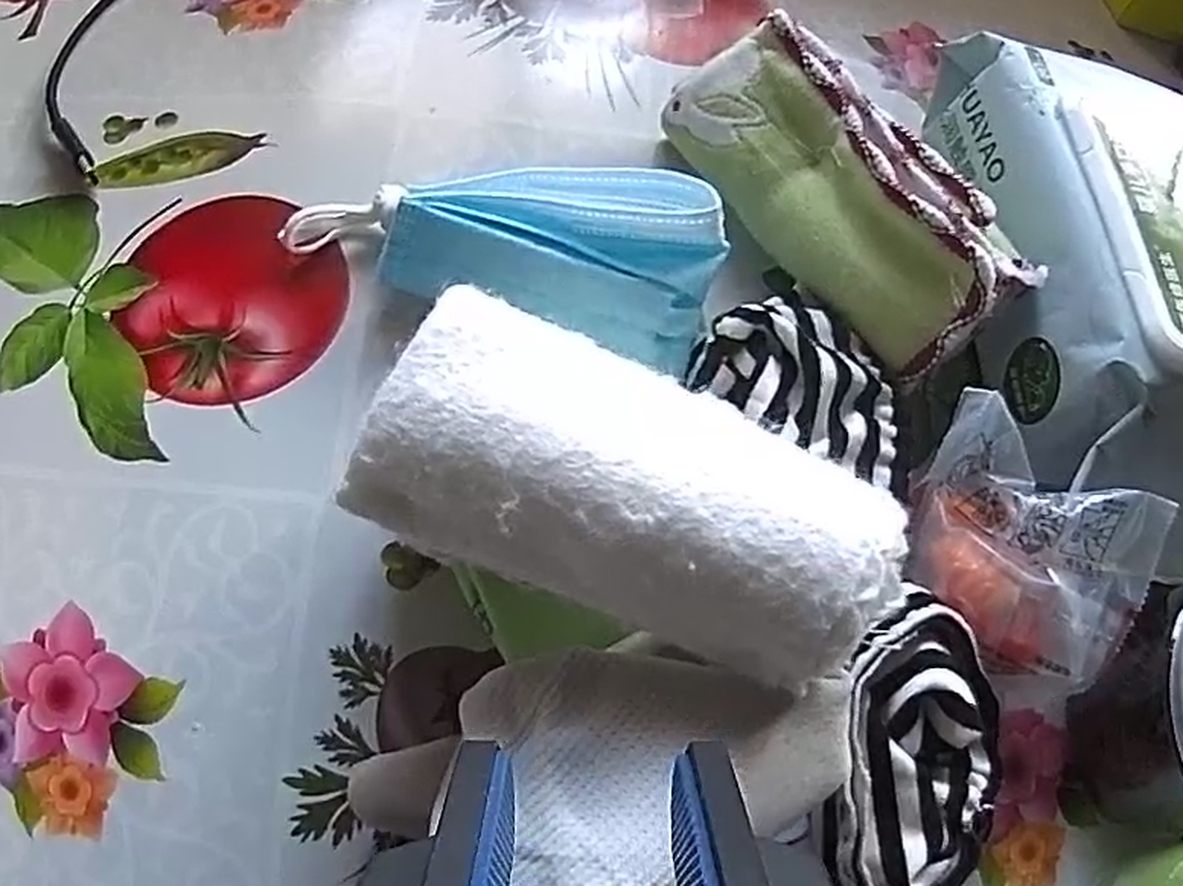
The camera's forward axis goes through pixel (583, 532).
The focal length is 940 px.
Output the position of the glossy oilcloth relative to the camera: x, y, z in meters, axes x forward, y right, z up. -> (0.270, -0.123, 0.177)
Locate the blue face mask in 3D relative to the camera. Output x, y, z in meters, where the axes are x forward, y right, z up. -> (0.226, -0.006, 0.072)
